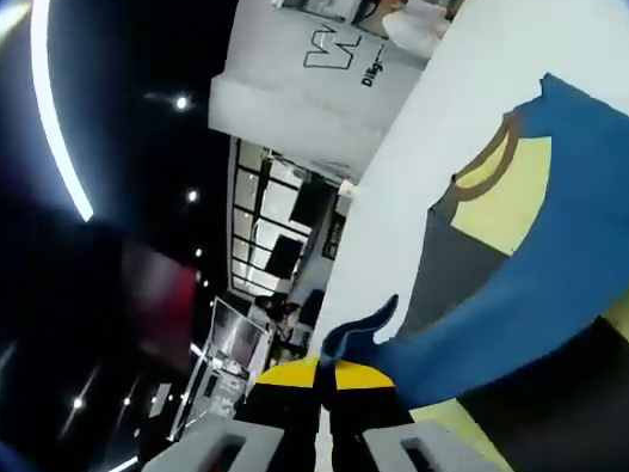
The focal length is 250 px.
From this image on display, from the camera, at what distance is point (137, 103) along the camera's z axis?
5.940 feet

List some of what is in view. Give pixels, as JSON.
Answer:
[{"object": "blue garment", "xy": [590, 232]}]

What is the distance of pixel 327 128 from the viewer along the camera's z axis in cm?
247.4

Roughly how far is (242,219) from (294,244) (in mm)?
2057

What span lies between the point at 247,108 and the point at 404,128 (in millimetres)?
2326

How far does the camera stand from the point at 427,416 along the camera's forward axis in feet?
0.56

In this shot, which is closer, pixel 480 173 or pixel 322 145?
pixel 480 173

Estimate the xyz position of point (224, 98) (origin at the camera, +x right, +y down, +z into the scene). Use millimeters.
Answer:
(-1034, -1595, 2485)

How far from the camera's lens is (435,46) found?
85.0 cm

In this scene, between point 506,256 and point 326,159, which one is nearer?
point 506,256

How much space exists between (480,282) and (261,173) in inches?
162.89

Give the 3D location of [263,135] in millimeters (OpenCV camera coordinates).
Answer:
(-591, -1158, 2714)

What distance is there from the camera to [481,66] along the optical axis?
12.06 inches

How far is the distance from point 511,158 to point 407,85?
2.48 metres

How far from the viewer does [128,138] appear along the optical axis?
1.95 metres

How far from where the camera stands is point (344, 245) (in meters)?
0.94

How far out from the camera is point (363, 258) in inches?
24.69

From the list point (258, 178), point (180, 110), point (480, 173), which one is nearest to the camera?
point (480, 173)
